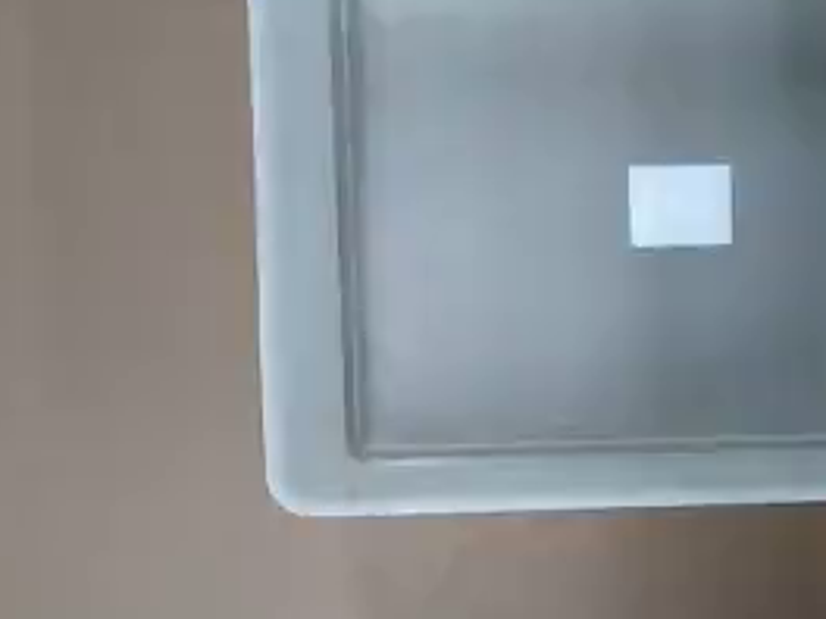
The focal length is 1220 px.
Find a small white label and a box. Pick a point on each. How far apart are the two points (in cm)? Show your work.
Small white label: pixel (683, 211), depth ≈ 54.9 cm
Box: pixel (292, 189), depth ≈ 47.1 cm
Difference across the image ≈ 15.9 cm
Depth difference = 54.9 - 47.1 = 7.8 cm
Distance = sqrt(difference across the image^2 + depth difference^2) = sqrt(15.9^2 + 7.8^2) = 17.7 cm
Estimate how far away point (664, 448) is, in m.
0.554
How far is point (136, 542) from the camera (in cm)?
55.5
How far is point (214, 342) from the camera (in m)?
0.550
